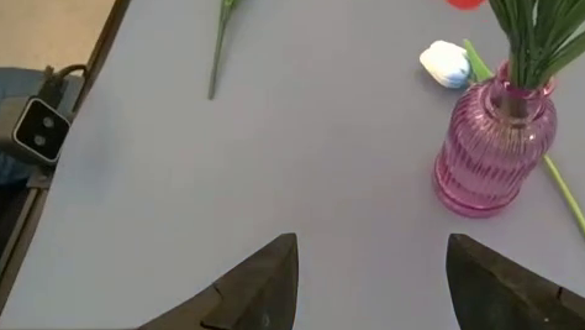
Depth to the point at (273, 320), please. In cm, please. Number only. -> 7.9
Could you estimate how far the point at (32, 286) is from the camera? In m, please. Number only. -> 0.332
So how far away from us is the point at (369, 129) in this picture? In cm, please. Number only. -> 33.7
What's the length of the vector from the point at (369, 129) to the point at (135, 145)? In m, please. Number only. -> 0.209
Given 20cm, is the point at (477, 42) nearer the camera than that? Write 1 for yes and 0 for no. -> 0
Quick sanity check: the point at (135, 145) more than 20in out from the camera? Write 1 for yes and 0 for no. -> 0
